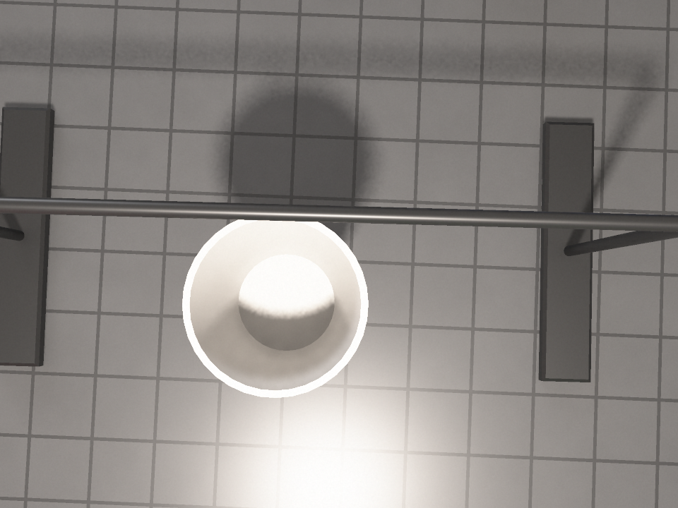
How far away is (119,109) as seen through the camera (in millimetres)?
541

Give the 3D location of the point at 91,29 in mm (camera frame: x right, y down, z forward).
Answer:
(-157, -143, 544)

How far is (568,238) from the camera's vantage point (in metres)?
0.524

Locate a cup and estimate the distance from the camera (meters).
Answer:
(275, 306), 0.423 meters

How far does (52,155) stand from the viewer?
0.537 m

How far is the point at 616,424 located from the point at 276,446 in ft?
0.695

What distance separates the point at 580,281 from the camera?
20.57 inches

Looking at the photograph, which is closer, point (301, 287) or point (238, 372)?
point (238, 372)

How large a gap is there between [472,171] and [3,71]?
11.96 inches

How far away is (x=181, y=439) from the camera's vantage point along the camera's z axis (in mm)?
531

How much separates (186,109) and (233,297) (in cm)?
17.6

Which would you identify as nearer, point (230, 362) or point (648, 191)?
point (230, 362)

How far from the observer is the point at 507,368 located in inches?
20.94

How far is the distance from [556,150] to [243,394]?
9.67 inches

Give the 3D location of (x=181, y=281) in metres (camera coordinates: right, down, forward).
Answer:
(-0.099, 0.017, 0.535)

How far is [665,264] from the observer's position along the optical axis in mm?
535

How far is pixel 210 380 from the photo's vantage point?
0.532 metres

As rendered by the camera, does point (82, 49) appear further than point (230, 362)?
Yes
